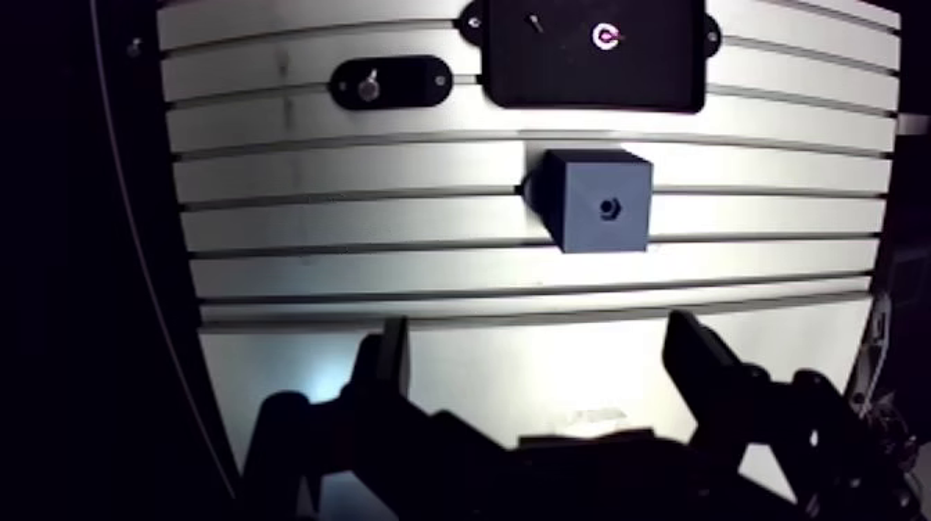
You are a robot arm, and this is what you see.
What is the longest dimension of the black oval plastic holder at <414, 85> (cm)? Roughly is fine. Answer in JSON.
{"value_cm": 11}
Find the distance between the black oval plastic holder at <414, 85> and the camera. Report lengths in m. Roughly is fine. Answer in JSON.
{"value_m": 0.43}
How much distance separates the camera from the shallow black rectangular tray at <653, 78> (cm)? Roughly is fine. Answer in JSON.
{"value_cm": 43}
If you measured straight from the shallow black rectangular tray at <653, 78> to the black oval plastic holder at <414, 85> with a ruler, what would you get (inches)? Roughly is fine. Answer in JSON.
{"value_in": 8}
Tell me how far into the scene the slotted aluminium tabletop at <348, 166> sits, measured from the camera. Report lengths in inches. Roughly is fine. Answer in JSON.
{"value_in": 18}
